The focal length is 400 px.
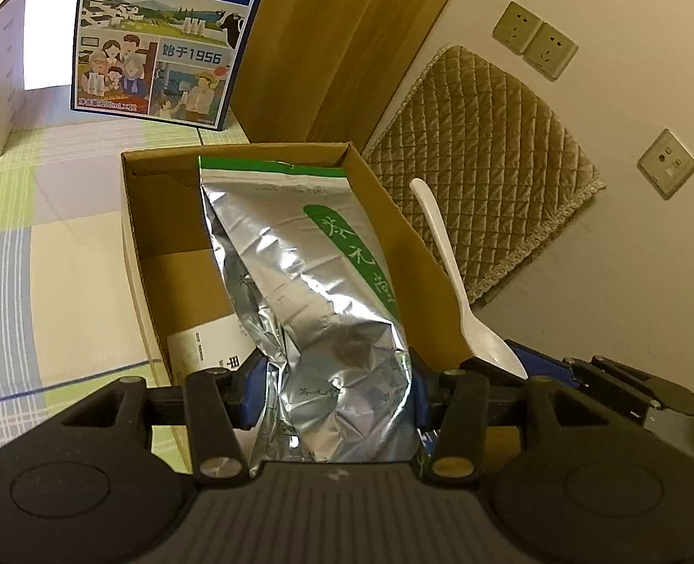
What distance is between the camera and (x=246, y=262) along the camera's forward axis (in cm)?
13.2

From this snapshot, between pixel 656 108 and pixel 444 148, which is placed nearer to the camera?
pixel 656 108

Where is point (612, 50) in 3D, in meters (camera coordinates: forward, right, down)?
(0.474, 0.453, -0.382)

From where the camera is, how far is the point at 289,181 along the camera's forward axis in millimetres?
155

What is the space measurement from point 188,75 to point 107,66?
0.109 m

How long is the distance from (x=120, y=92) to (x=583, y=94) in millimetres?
719

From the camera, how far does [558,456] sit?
60 millimetres

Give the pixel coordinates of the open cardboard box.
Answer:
(137, 260)

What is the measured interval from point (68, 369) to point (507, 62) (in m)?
0.814

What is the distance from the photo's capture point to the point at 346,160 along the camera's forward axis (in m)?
0.360

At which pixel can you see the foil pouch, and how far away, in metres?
(307, 292), 0.128 metres

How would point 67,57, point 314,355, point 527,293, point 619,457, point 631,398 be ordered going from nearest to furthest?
point 619,457 → point 314,355 → point 631,398 → point 67,57 → point 527,293

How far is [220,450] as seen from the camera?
0.220ft

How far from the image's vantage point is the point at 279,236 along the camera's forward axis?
134mm

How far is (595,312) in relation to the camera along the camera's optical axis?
2.088 feet

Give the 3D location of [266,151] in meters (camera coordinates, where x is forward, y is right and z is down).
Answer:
(0.309, -0.066, -0.107)

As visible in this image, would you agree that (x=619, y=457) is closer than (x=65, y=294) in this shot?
Yes

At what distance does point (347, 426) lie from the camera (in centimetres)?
11.9

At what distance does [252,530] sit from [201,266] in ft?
1.137
